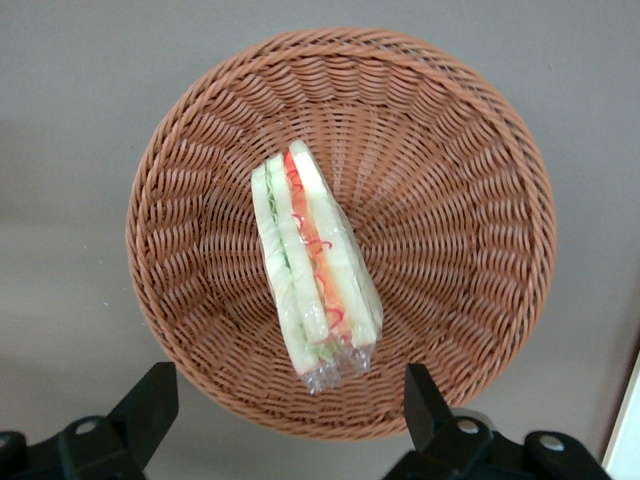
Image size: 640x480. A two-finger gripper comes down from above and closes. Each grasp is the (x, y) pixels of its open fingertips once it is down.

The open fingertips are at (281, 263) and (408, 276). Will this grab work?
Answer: No

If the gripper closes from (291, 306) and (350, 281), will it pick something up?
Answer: No

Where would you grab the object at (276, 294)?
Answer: [[259, 314], [377, 253]]

